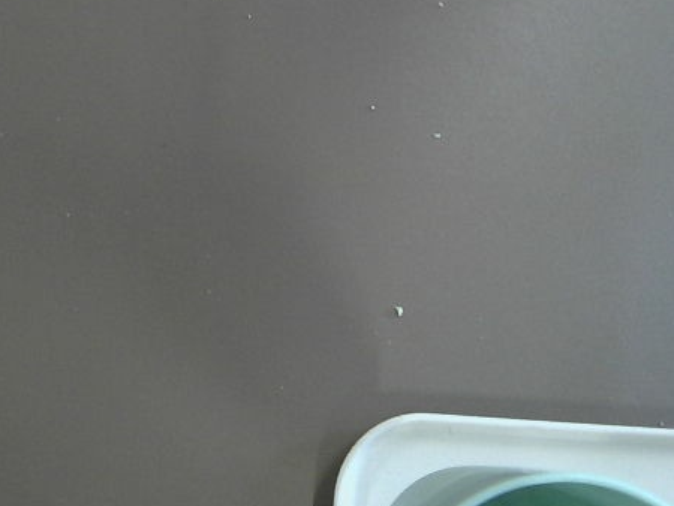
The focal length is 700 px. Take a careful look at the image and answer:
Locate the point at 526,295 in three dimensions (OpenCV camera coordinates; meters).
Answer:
(0.084, 0.019, 0.308)

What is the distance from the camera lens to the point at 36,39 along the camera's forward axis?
292 mm

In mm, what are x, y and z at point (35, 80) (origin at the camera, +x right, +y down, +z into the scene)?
(-126, -72, 290)

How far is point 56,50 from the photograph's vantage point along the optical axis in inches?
11.50

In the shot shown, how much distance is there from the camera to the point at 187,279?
11.38 inches

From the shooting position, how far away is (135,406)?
0.920ft

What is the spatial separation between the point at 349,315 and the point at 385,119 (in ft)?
0.289

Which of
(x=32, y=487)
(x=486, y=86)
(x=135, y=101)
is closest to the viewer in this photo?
(x=32, y=487)

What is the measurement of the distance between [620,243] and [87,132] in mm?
239

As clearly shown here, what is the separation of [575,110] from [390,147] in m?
0.090

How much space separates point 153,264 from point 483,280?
14.1cm

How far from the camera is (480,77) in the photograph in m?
0.317

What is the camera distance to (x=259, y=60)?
30.4 centimetres

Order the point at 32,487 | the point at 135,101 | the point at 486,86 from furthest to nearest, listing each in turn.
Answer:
the point at 486,86
the point at 135,101
the point at 32,487

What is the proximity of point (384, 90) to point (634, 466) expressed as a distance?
7.79 inches

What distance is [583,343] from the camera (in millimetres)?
309

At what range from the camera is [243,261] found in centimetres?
29.3

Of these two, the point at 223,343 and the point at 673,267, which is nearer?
the point at 223,343

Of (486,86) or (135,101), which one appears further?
(486,86)

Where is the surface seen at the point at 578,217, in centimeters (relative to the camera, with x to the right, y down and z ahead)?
(10.9, -1.6, 31.6)

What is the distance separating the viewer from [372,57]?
1.020ft

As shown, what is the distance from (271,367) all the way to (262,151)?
92mm

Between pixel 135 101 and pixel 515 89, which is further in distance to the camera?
pixel 515 89
